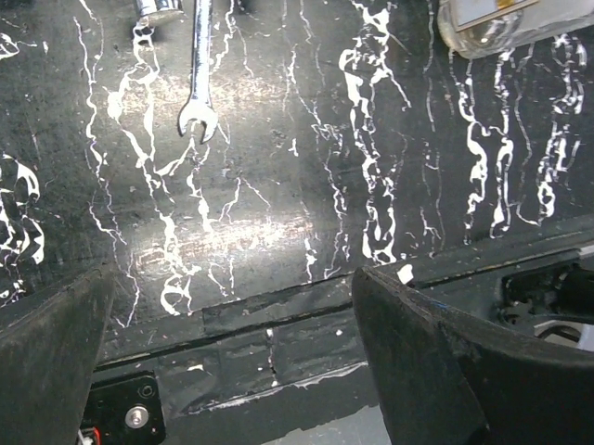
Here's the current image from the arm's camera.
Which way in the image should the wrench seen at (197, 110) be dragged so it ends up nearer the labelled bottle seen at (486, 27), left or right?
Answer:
Right.
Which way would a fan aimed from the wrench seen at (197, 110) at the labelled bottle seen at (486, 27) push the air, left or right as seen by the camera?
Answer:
Right.
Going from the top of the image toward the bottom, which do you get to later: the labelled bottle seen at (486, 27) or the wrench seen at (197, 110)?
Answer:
The wrench.
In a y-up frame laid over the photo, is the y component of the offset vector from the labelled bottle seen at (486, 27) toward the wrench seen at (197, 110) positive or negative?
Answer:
Negative.
